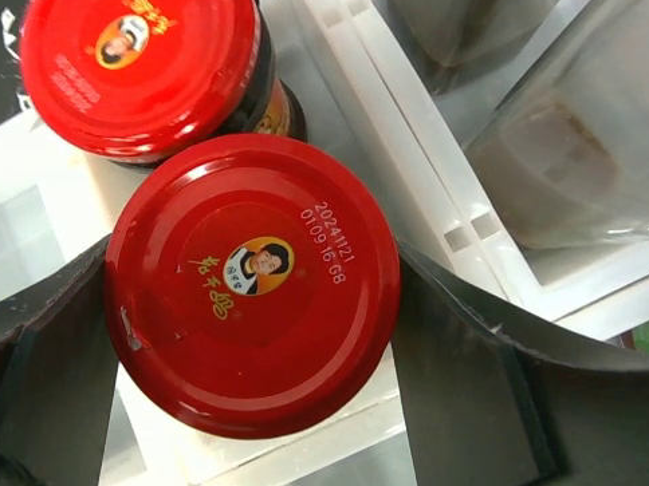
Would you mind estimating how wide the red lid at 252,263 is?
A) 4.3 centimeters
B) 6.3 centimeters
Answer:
B
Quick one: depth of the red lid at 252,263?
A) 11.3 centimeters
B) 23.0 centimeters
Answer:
A
